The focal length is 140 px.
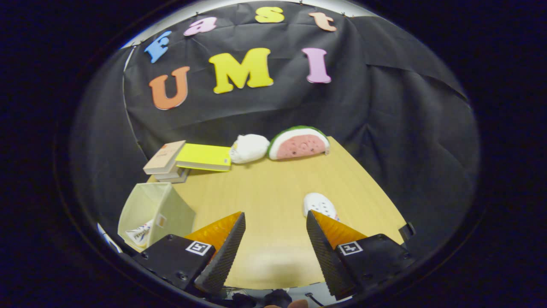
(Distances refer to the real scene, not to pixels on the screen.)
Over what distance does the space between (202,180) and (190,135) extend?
0.43 meters

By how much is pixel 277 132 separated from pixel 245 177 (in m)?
0.45

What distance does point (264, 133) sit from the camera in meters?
0.86

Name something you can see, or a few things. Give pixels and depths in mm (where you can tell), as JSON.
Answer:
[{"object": "white shoe", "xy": [138, 234]}, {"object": "yellow book", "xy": [204, 157], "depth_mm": 561}, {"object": "white plush", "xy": [249, 147], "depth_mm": 594}, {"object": "pale translucent storage box", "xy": [164, 207]}, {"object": "wooden table", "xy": [265, 188], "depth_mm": 496}, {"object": "watermelon-slice plush", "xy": [298, 143], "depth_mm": 611}]

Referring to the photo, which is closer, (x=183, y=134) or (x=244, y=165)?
(x=244, y=165)

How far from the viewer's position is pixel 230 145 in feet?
2.82

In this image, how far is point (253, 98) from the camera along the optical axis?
730 millimetres

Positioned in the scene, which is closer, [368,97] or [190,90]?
[190,90]

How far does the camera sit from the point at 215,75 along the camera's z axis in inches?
23.72

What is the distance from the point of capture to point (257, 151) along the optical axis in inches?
23.99

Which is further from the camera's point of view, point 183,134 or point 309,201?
point 183,134

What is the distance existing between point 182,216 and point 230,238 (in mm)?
362

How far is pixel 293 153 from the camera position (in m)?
0.63

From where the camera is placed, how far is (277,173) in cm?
56.7

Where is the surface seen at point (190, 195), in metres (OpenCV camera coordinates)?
(-0.355, 0.181, 0.462)

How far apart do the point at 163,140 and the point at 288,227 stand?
1003mm

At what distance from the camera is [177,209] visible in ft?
0.97

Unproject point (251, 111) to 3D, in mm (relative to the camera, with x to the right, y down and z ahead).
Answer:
(-157, -309, 772)
